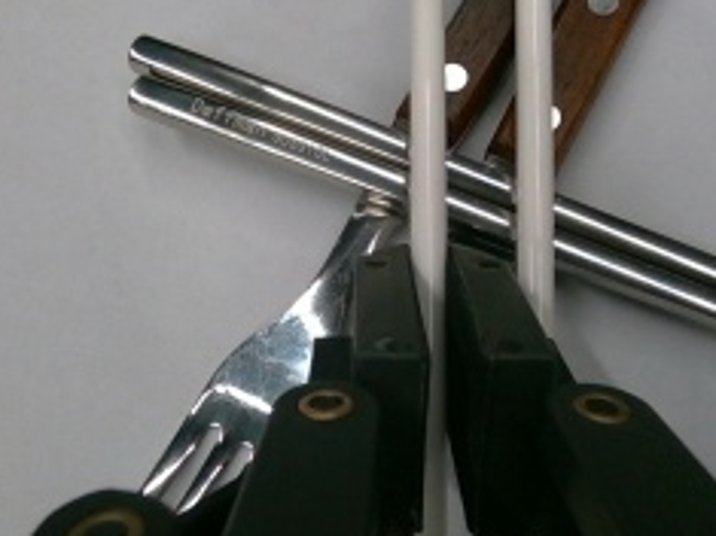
What's the distance to the fork at <269, 360> from the camera position? [inches] approx. 4.6 in
What's the depth to the surface at <163, 56>? [inches] approx. 4.7 in
Relative to the camera, is the surface at <534, 111> nearer than the surface at <4, 458>? yep
Please tell me the depth of the surface at <684, 363> as seen from the camera. [inches] approx. 4.5 in
How far away does the surface at <382, 44> sit from the point where this was shot? [inches] approx. 5.3 in
I need the actual distance from the fork at <269, 360> to the surface at <4, 458>, not the on-screen one. [inches] approx. 2.0 in
